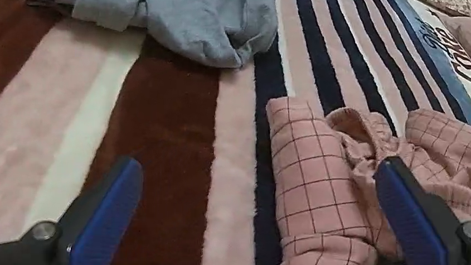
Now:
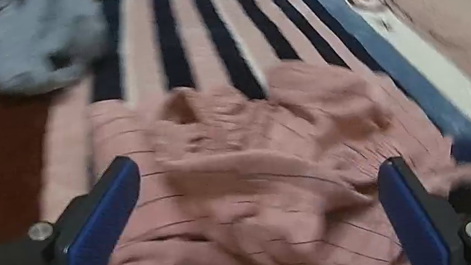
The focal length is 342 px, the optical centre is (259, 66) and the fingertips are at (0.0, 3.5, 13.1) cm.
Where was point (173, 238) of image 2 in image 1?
[357, 238]
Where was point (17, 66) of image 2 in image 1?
[196, 32]
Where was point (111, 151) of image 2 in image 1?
[308, 148]
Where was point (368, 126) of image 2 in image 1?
out of view
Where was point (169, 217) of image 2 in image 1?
[354, 220]
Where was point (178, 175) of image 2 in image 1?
[362, 185]
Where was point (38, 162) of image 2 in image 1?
[210, 134]
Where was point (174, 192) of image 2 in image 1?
[357, 199]
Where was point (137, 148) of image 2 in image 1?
[333, 152]
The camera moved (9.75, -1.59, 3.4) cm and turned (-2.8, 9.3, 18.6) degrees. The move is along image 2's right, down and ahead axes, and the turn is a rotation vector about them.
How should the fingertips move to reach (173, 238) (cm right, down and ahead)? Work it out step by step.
Same point in image 1: (357, 238)
Lens distortion: too large to triangulate
Depth ~ 14.9 cm
Right of the camera ~ -4.2 cm
Down from the camera ~ 8.4 cm
From the fingertips = (right, down, depth) - fingertips = (-4.2, 8.4, 14.9) - (0.0, 3.5, 13.1) = (-4.2, 4.9, 1.8) cm
Between the fingers? no
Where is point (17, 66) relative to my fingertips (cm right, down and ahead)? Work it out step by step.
Same point in image 1: (196, 32)
Lens distortion: too large to triangulate
Depth ~ 23.1 cm
Right of the camera ~ -20.0 cm
Down from the camera ~ 0.0 cm
From the fingertips = (right, down, depth) - fingertips = (-20.0, 0.0, 23.1) - (0.0, 3.5, 13.1) = (-20.0, -3.5, 10.0) cm
Between the fingers? no
